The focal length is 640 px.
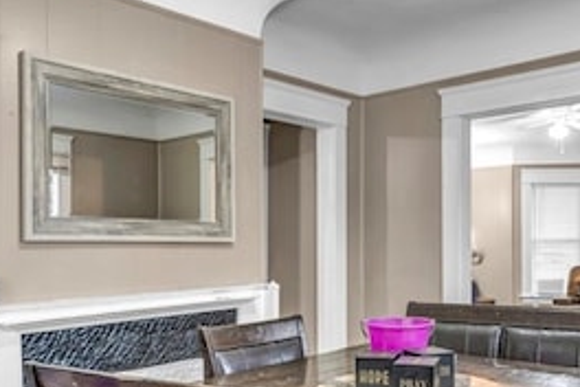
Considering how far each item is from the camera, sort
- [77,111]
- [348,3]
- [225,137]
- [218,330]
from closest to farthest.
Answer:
[218,330], [77,111], [225,137], [348,3]

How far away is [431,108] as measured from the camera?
4.16 meters

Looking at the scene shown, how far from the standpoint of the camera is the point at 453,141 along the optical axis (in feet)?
13.3

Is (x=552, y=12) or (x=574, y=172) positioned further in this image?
(x=574, y=172)

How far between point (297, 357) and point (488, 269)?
22.1ft

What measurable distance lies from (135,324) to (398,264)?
213cm

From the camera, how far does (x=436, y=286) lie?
4056 millimetres

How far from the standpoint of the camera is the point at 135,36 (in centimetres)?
282

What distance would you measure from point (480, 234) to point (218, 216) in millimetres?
6386

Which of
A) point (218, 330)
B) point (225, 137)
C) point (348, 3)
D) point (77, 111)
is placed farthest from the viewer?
point (348, 3)

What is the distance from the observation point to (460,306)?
2.62 metres

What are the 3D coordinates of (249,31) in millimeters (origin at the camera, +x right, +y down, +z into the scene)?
(-189, -793, 3266)

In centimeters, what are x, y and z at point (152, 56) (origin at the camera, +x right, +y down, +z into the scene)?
(-58, -59, 287)

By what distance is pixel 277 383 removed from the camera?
1.92m

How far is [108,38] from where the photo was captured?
8.96 ft

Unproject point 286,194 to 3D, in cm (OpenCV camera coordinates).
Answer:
(-1, 2, 466)

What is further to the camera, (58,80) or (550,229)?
(550,229)

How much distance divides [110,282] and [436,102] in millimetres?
2435

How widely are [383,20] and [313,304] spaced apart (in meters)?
1.91

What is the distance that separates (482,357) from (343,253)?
2011 millimetres

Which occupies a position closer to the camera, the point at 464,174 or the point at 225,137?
the point at 225,137

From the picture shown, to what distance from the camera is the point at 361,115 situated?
4517 mm

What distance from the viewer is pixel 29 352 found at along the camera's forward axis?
7.60 feet
